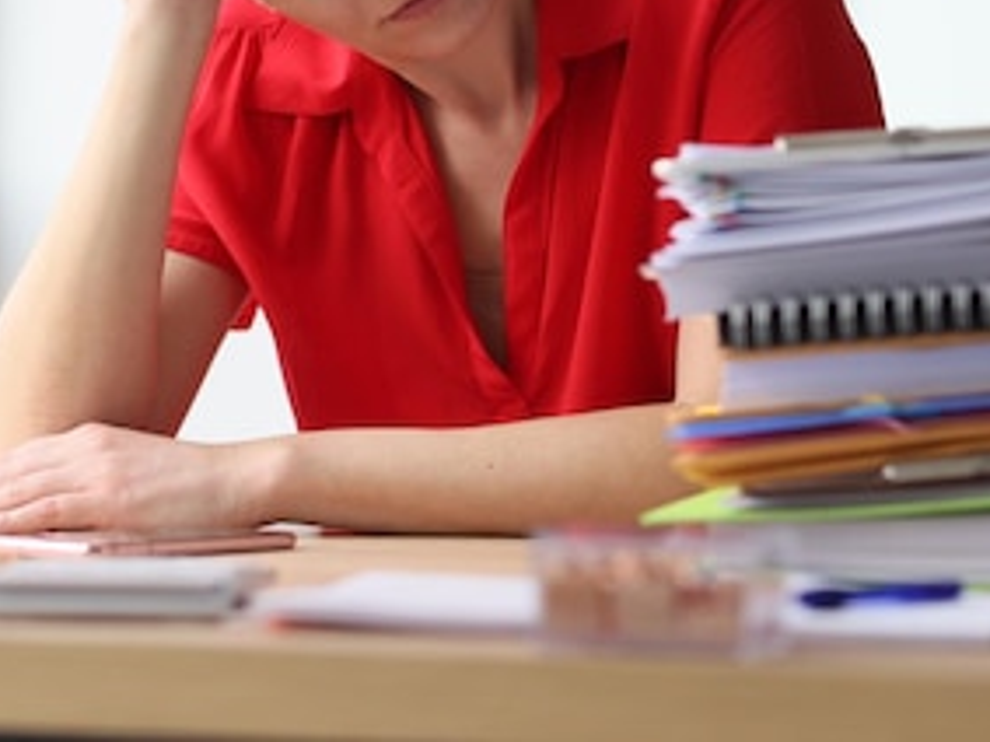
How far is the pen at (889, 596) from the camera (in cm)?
195.0
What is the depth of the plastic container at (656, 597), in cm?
185.0
